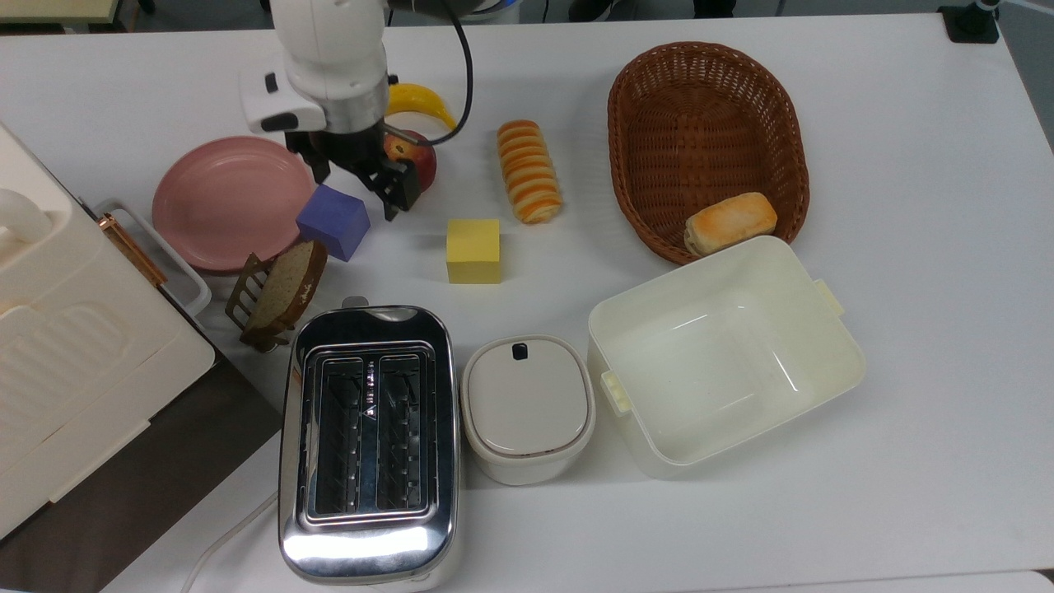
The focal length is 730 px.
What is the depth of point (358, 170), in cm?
74.7
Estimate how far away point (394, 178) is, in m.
0.735
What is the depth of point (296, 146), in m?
0.782
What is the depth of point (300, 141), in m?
0.792
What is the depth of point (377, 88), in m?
0.638
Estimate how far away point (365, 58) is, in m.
0.596
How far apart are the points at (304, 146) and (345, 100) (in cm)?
18.9
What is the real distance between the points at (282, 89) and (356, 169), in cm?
12.8
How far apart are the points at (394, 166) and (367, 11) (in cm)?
20.1
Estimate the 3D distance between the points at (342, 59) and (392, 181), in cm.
17.7
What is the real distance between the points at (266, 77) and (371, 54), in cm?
11.0
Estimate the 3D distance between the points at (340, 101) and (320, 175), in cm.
21.7
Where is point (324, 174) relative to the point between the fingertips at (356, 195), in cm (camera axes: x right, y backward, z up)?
-3.6, 0.0, 2.4
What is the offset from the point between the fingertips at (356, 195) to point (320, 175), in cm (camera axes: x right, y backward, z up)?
-3.9, 0.9, 2.2
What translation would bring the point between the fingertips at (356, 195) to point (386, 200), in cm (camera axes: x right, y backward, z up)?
4.4, 5.3, -1.3
